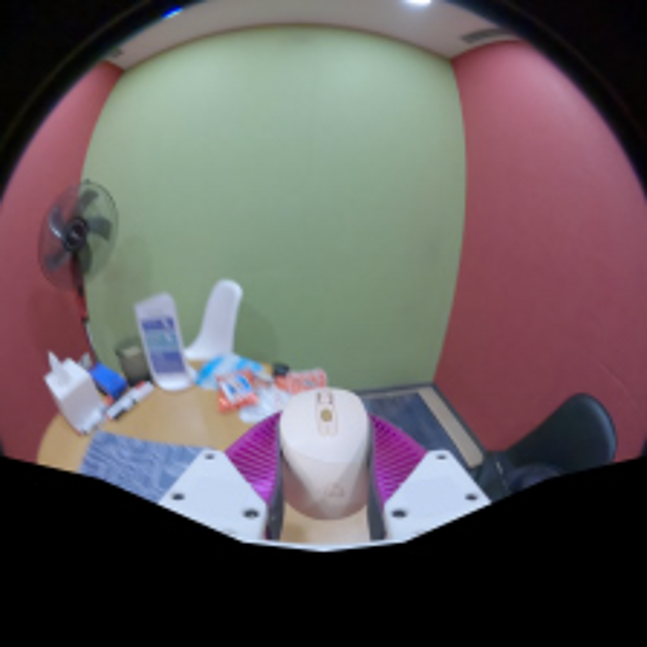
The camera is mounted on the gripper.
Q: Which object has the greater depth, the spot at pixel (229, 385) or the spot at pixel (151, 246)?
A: the spot at pixel (151, 246)
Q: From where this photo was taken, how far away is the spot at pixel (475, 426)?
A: 1207 mm
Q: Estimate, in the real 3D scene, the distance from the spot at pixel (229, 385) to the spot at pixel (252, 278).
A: 829 mm
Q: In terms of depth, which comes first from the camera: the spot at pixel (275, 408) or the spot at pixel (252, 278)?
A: the spot at pixel (275, 408)
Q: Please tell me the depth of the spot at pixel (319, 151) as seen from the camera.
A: 1020 mm
